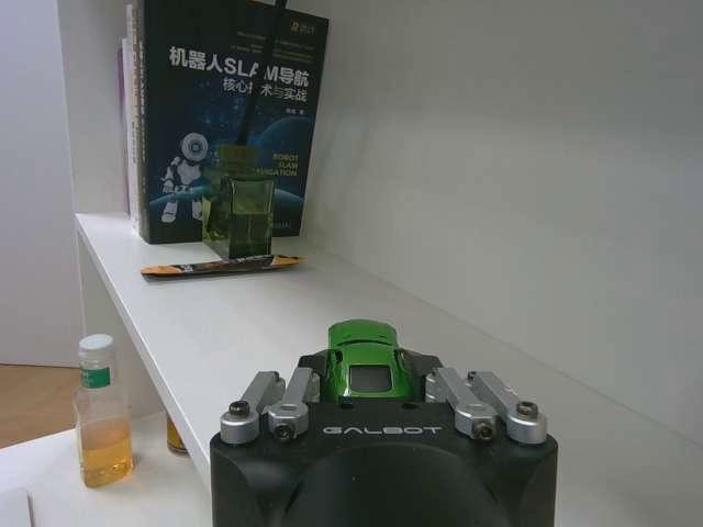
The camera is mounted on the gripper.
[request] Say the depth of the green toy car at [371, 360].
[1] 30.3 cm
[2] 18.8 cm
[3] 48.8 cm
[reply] [2]
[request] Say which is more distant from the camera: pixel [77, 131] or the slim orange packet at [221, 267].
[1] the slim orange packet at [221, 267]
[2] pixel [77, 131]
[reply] [2]
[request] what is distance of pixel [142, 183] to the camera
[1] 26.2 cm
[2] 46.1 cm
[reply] [2]
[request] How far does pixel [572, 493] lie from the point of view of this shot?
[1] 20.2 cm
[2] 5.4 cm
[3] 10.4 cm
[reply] [1]
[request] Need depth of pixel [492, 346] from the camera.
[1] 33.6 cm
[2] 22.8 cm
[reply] [1]
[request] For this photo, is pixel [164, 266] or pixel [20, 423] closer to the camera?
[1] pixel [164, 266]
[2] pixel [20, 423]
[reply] [1]
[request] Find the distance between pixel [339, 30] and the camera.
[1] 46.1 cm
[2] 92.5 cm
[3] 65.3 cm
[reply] [1]
